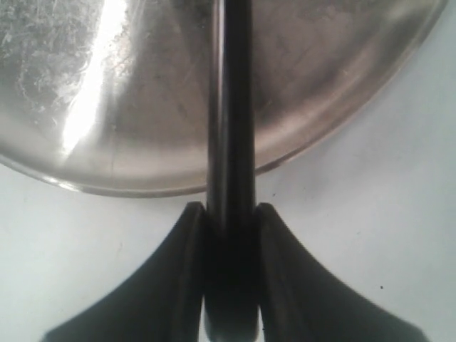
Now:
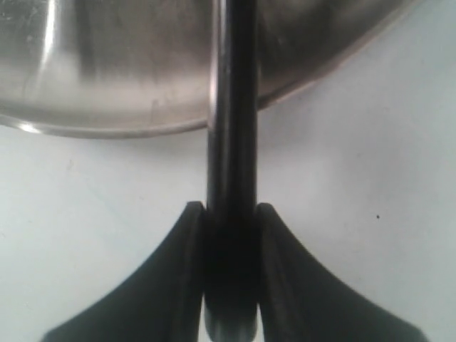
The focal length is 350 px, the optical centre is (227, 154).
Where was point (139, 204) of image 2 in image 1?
hidden
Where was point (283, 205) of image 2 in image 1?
hidden
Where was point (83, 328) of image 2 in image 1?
on the gripper
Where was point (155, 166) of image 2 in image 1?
hidden
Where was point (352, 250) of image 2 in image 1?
hidden
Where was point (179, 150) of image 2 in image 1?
hidden
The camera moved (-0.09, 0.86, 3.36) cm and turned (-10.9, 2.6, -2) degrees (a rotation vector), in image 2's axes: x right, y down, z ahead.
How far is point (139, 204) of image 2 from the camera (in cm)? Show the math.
In image 1: hidden, so can't triangulate
Depth ~ 14.0 cm
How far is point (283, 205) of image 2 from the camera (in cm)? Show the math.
In image 1: hidden, so can't triangulate
Depth ~ 13.5 cm
